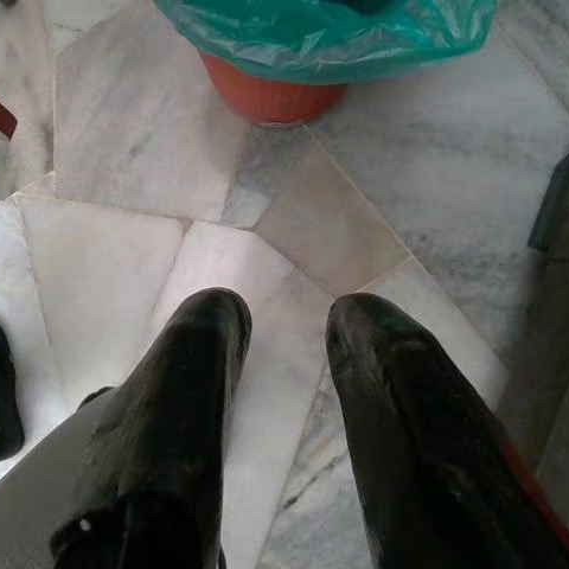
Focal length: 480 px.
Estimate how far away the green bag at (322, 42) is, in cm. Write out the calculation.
Actual size ≈ 22.6 cm
Opposite edges: (191, 42), (484, 42)
Size in pixels = 484 - 191 = 293 px
Distance from the camera = focal length × actual size / size in pixels = 480 × 22.6 / 293 = 37.0 cm
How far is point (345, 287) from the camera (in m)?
0.64
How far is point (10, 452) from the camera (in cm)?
61.5
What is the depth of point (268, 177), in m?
0.64
